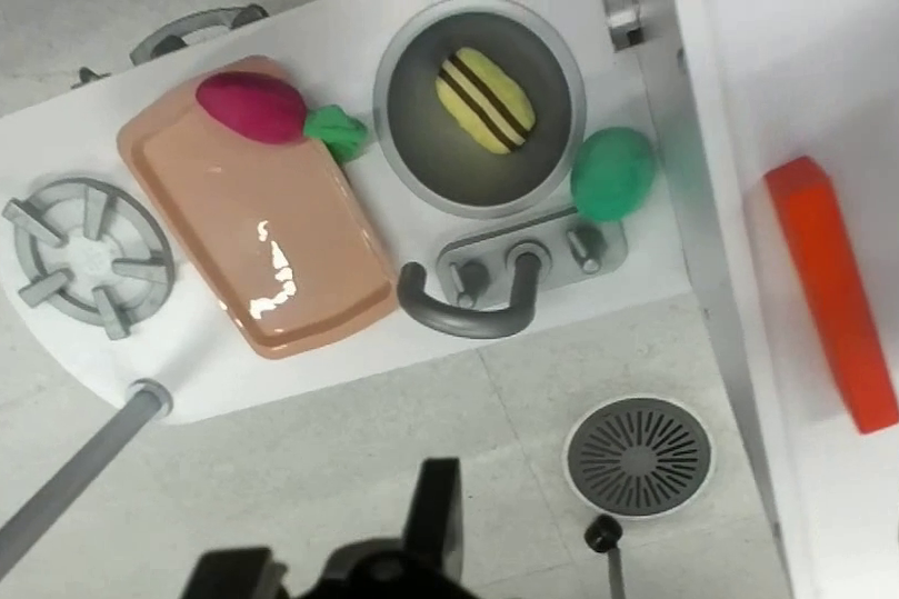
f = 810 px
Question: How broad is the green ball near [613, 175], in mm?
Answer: Around 62 mm across.

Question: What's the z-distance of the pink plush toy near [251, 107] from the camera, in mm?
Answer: Depth: 568 mm.

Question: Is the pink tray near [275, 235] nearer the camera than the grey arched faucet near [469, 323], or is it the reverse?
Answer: The grey arched faucet is closest.

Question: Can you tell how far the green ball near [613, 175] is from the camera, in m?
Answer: Close to 0.589 m.

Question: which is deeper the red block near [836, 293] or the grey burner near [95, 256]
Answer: Probably the grey burner.

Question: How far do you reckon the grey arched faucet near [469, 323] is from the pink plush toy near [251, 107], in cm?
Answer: I get 22.2 cm.

